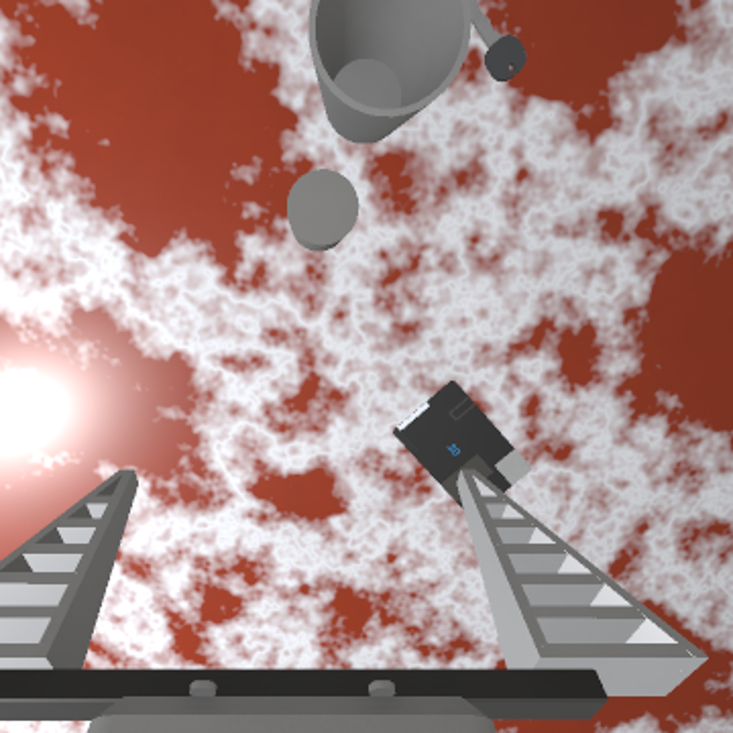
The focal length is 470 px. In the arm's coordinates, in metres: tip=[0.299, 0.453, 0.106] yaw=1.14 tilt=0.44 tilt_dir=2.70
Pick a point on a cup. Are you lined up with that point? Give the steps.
Cup: pixel (383, 60)
Going straight down, the gripper lands at: (301, 369)
Error right in the picture ~ 0.048 m
Error up in the picture ~ 0.181 m
Picture right, in the arm's axes = (cos(yaw), sin(yaw)) = (cos(1.14), sin(1.14)) = (0.418, 0.909)
Picture up, in the arm's axes = (-sin(yaw), cos(yaw)) = (-0.909, 0.418)
Move = error right * picture right + error up * picture up = 0.048 * (0.418, 0.909) + 0.181 * (-0.909, 0.418) = (-0.144, 0.119) m
Target = tip + move = (0.299, 0.453) + (-0.144, 0.119) = (0.155, 0.572) m
Length of the move = sqrt((-0.144)**2 + 0.119**2) = 0.187 m
Lined up (within 0.02 m)? 0.187 >= 0.02, so no
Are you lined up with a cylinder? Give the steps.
Cylinder: pixel (322, 208)
Going straight down, the gripper lands at: (301, 369)
Error right in the picture ~ 0.012 m
Error up in the picture ~ 0.092 m
Picture right, in the arm's axes = (cos(yaw), sin(yaw)) = (cos(1.14), sin(1.14)) = (0.418, 0.909)
Picture up, in the arm's axes = (-sin(yaw), cos(yaw)) = (-0.909, 0.418)
Move = error right * picture right + error up * picture up = 0.012 * (0.418, 0.909) + 0.092 * (-0.909, 0.418) = (-0.079, 0.049) m
Target = tip + move = (0.299, 0.453) + (-0.079, 0.049) = (0.220, 0.502) m
Length of the move = sqrt((-0.079)**2 + 0.049**2) = 0.093 m
Lined up (within 0.02 m)? 0.093 >= 0.02, so no
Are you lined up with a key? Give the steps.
Key: pixel (497, 47)
Going straight down, the gripper lands at: (301, 369)
Error right in the picture ~ 0.114 m
Error up in the picture ~ 0.189 m
Picture right, in the arm's axes = (cos(yaw), sin(yaw)) = (cos(1.14), sin(1.14)) = (0.418, 0.909)
Picture up, in the arm's axes = (-sin(yaw), cos(yaw)) = (-0.909, 0.418)
Move = error right * picture right + error up * picture up = 0.114 * (0.418, 0.909) + 0.189 * (-0.909, 0.418) = (-0.124, 0.183) m
Target = tip + move = (0.299, 0.453) + (-0.124, 0.183) = (0.175, 0.636) m
Length of the move = sqrt((-0.124)**2 + 0.183**2) = 0.221 m
Lined up (within 0.02 m)? 0.221 >= 0.02, so no
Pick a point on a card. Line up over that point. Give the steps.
Card: pixel (459, 442)
Going straight down, the gripper lands at: (301, 369)
Error right in the picture ~ 0.107 m
Error up in the picture ~ -0.050 m
Picture right, in the arm's axes = (cos(yaw), sin(yaw)) = (cos(1.14), sin(1.14)) = (0.418, 0.909)
Picture up, in the arm's axes = (-sin(yaw), cos(yaw)) = (-0.909, 0.418)
Move = error right * picture right + error up * picture up = 0.107 * (0.418, 0.909) + (-0.050) * (-0.909, 0.418) = (0.090, 0.076) m
Target = tip + move = (0.299, 0.453) + (0.090, 0.076) = (0.389, 0.529) m
Length of the move = sqrt(0.090**2 + 0.076**2) = 0.118 m
Lined up already (within 0.02 m)? 0.118 >= 0.02, so no
